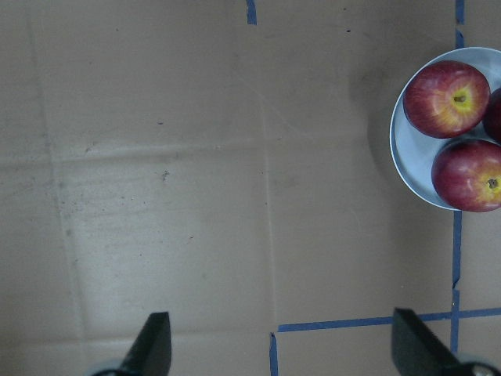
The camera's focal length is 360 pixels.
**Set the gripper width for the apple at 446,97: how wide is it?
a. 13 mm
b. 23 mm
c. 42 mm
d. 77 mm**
d

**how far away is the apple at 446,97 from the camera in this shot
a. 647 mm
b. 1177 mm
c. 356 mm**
c

